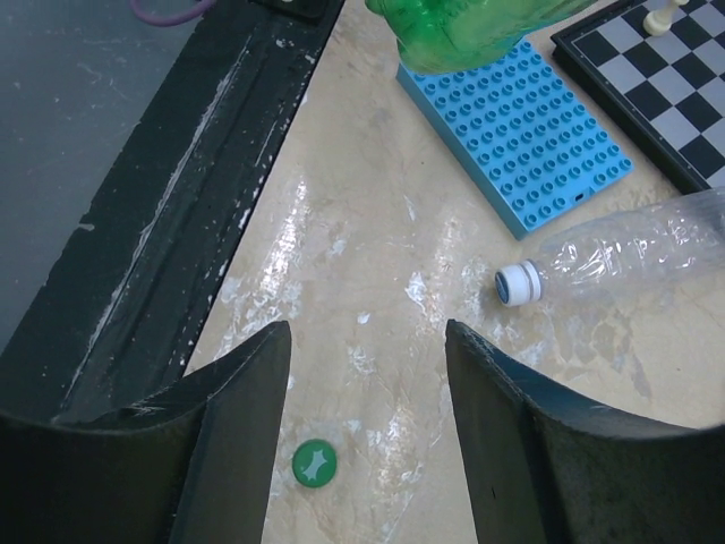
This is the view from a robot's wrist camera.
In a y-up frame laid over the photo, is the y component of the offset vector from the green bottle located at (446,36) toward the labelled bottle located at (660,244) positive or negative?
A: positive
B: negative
B

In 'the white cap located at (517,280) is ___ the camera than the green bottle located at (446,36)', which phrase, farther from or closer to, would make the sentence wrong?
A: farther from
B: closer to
B

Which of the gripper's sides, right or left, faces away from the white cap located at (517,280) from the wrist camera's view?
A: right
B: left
B

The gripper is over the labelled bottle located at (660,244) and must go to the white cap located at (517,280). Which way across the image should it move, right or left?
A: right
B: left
B

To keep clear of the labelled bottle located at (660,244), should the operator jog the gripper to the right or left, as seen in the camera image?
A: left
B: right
A

